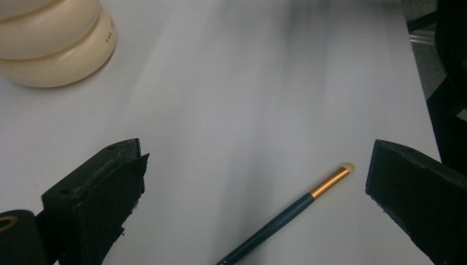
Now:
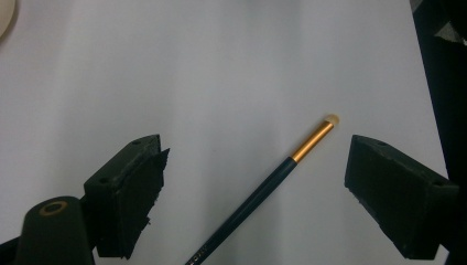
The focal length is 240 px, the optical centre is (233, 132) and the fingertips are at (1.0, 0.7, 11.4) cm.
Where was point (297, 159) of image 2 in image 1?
[315, 195]
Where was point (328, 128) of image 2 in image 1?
[345, 173]
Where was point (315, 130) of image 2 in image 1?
[331, 175]
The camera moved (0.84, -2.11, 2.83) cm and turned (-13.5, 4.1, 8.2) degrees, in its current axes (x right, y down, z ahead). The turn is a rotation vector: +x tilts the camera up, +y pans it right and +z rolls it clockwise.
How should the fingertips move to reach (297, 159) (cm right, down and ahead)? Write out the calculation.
Same point in image 1: (315, 195)
Lens distortion: small
With the camera's turn undone = (315, 195) rotated by (13.5, -4.1, -8.2) degrees = (298, 126)
Disparity in y = 126 - 159 = -33 px
Pixels from centre = 126 - 132 = -6 px
Depth = (focal length * move down - pixels from centre * move ahead) / disparity = (240 * (-2.11) - (-6) * 2.83) / (-33) = (-506.4 - (-16.98)) / (-33) = -489.42 / (-33) = 14.8 cm
Right of the camera = (x - centre x) * depth / focal length = (297 - 233) * 14.8 / 240 = 3.9 cm
Down from the camera = (y - centre y) * depth / focal length = (159 - 132) * 14.8 / 240 = 1.7 cm
Offset = (right, down, depth) - fingertips = (3.9, 1.7, 14.8) - (1.0, 0.7, 11.4) = (2.9, 1.0, 3.4) cm
If I closed now, would that point be between the fingertips? no
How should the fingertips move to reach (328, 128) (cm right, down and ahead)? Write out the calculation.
Same point in image 1: (345, 173)
Lens distortion: small
With the camera's turn undone = (345, 173) rotated by (13.5, -4.1, -8.2) degrees = (325, 101)
Disparity in y = 101 - 128 = -27 px
Pixels from centre = 101 - 132 = -31 px
Depth = (focal length * move down - pixels from centre * move ahead) / disparity = (240 * (-2.11) - (-31) * 2.83) / (-27) = (-506.4 - (-87.73)) / (-27) = -418.67 / (-27) = 15.5 cm
Right of the camera = (x - centre x) * depth / focal length = (328 - 233) * 15.5 / 240 = 6.1 cm
Down from the camera = (y - centre y) * depth / focal length = (128 - 132) * 15.5 / 240 = -0.3 cm
Offset = (right, down, depth) - fingertips = (6.1, -0.3, 15.5) - (1.0, 0.7, 11.4) = (5.1, -1.0, 4.1) cm
If I closed now, would that point be between the fingertips? no
